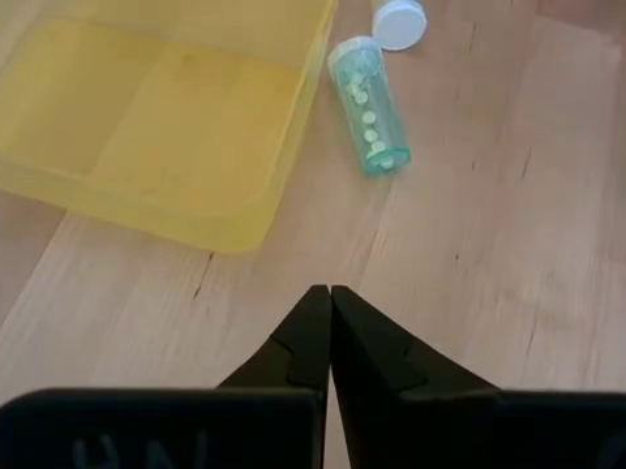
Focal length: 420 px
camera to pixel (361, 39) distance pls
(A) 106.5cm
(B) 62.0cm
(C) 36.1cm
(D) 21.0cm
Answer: D
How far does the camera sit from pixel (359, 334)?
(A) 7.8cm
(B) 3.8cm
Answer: A
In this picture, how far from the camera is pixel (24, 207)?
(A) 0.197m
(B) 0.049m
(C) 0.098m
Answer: A
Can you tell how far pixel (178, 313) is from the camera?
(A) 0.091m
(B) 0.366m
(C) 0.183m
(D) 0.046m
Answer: C
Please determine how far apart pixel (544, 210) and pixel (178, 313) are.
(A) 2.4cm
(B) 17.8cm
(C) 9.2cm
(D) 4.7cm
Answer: B
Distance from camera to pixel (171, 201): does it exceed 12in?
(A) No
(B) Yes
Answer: A
